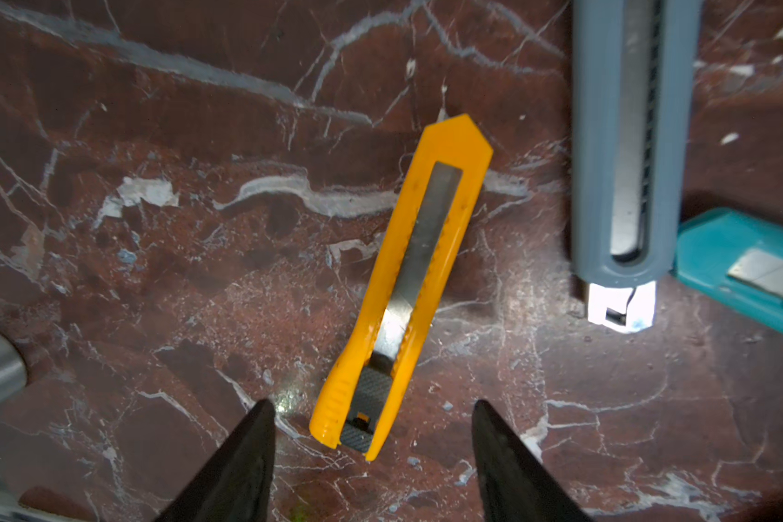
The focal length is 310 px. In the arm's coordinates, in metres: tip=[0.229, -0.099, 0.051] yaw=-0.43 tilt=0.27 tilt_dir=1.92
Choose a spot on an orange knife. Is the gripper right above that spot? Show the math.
Orange knife: at (407, 273)
Where the gripper would land: (392, 350)
Gap right in the image ≈ 0.006 m
Gap up in the image ≈ 0.031 m
Image right, in the arm's axes = (cos(yaw), sin(yaw)) = (cos(-0.43), sin(-0.43)) = (0.909, -0.417)
Image up, in the arm's axes = (-sin(yaw), cos(yaw)) = (0.417, 0.909)
Move = gap right * image right + gap up * image up = 0.006 * (0.909, -0.417) + 0.031 * (0.417, 0.909) = (0.018, 0.026) m
New position = tip + move = (0.229, -0.099) + (0.018, 0.026) = (0.247, -0.073) m
Distance to move = sqrt(0.018^2 + 0.026^2) = 0.032 m
Lined up (within 0.02 m)? 0.032 >= 0.02, so no
